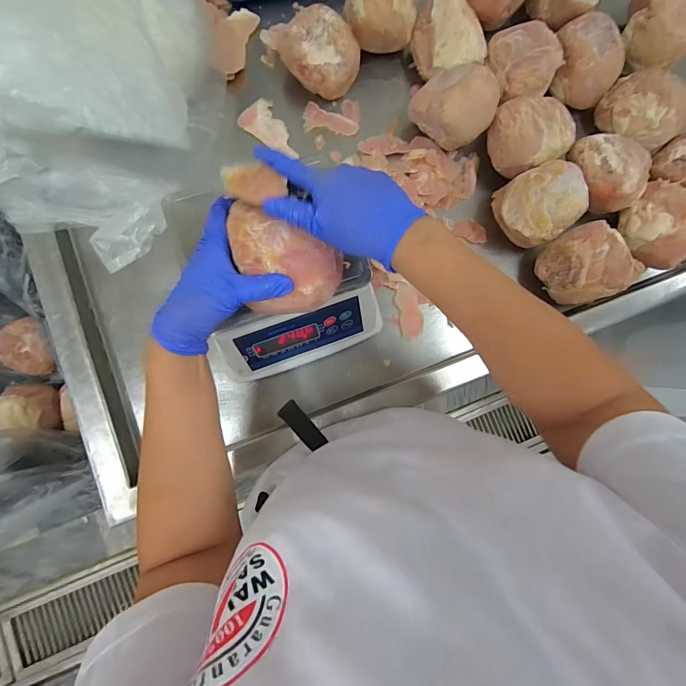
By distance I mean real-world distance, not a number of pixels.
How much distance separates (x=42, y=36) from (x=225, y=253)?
313 millimetres

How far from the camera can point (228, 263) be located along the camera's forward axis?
13.57 inches

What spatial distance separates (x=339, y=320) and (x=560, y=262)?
340mm

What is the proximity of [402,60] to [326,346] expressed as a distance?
1.777ft

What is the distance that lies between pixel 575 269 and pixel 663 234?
0.520ft

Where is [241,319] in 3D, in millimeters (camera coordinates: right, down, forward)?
(-115, -29, 440)

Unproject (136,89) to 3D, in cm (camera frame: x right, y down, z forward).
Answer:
(-22.0, -27.4, 39.8)

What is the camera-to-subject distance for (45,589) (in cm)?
128.5

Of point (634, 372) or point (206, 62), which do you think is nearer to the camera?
point (206, 62)

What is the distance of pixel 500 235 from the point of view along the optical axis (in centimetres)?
60.6

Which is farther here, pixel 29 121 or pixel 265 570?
pixel 29 121

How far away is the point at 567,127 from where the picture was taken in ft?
1.798

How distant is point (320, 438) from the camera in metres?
0.428

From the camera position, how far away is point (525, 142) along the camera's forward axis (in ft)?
1.755

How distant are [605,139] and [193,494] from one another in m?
0.735

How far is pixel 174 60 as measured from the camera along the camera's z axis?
0.493 metres

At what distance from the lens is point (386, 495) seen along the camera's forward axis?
0.906 feet

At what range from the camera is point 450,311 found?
1.038ft

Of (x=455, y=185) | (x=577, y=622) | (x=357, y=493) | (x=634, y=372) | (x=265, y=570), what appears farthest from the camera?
(x=634, y=372)

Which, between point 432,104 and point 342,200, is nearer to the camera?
point 342,200

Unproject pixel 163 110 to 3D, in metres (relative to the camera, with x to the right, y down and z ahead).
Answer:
(-0.206, -0.271, 0.429)

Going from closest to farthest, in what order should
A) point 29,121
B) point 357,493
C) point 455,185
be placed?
point 357,493
point 29,121
point 455,185

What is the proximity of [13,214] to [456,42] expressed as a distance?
702mm
